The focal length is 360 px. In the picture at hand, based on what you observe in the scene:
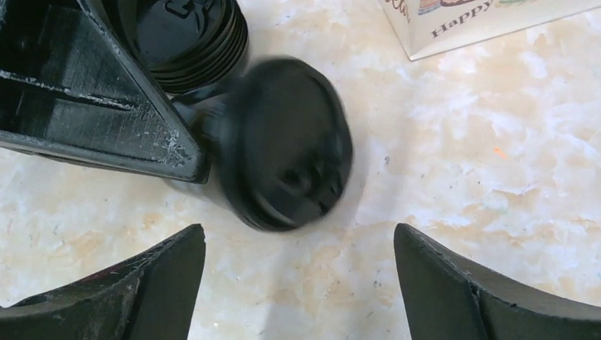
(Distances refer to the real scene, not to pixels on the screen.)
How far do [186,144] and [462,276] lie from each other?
0.338ft

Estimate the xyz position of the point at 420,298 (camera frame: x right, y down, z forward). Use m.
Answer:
(0.039, 0.042, 0.114)

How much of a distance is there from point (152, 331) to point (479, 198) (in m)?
0.204

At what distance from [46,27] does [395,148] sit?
0.654ft

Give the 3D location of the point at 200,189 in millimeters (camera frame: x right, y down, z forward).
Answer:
(-71, 14, 255)

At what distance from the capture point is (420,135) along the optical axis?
0.818ft

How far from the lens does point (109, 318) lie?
0.246 feet

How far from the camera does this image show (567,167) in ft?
0.740

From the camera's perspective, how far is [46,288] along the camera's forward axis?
0.242 meters

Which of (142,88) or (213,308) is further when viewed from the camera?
(213,308)

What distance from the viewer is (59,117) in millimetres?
136

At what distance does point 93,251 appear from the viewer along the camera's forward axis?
0.815 feet

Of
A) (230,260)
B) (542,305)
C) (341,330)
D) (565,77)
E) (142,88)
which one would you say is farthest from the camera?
(565,77)

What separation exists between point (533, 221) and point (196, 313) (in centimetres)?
21.6

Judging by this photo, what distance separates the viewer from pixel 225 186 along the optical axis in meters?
0.163

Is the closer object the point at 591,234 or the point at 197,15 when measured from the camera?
the point at 591,234

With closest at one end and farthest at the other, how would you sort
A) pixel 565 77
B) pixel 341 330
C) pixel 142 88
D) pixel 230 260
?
pixel 142 88 → pixel 341 330 → pixel 230 260 → pixel 565 77

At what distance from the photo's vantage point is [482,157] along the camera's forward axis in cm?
23.6

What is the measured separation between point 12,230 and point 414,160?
29.5 cm

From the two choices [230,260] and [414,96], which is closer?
[230,260]

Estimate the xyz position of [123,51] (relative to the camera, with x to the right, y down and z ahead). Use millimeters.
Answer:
(-66, -45, 137)

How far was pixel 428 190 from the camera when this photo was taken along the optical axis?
23.2 centimetres

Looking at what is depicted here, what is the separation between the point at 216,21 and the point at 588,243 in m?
0.276
